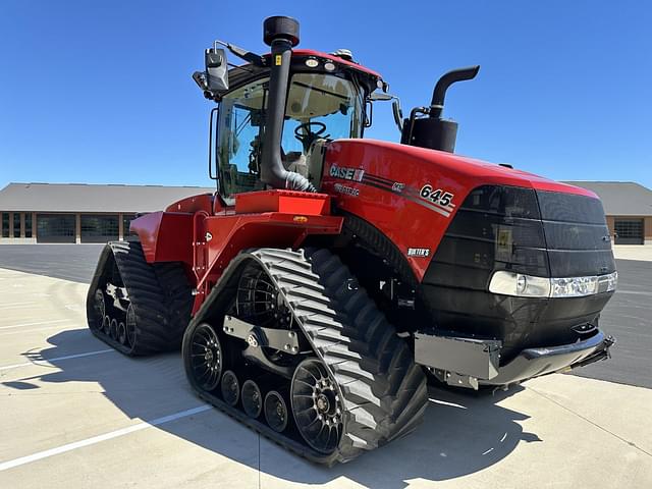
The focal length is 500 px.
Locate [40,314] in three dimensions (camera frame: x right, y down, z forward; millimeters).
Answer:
(-5429, 1326, 9492)

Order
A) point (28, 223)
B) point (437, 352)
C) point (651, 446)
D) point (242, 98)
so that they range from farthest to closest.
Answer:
point (28, 223)
point (242, 98)
point (651, 446)
point (437, 352)

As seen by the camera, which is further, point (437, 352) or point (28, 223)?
point (28, 223)

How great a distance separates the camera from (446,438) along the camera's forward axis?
3.86 metres

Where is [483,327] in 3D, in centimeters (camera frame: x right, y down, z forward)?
(97, 51, 307)

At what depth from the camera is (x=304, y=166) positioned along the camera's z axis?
14.3ft

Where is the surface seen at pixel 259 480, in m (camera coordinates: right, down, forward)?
(-0.42, 1.48, 3.13)

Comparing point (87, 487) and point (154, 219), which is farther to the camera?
point (154, 219)

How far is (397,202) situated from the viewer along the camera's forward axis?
3451 millimetres

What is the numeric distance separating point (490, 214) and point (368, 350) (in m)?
1.18

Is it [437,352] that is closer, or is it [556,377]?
[437,352]

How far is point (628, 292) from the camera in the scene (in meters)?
13.4

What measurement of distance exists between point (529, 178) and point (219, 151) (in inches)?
126

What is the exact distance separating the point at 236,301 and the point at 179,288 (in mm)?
2108

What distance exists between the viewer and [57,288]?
13430 millimetres

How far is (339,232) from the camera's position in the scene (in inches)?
155

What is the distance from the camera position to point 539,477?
3.24 meters

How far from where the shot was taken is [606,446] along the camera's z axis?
3727 millimetres

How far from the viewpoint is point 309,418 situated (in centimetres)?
355

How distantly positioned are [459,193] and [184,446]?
2620 mm

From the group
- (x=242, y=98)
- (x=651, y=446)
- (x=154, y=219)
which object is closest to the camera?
(x=651, y=446)

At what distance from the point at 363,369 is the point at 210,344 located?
1990mm

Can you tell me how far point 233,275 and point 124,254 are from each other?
9.28ft
